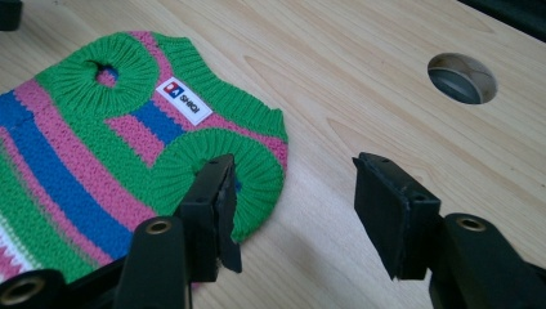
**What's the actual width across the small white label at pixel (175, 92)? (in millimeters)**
16

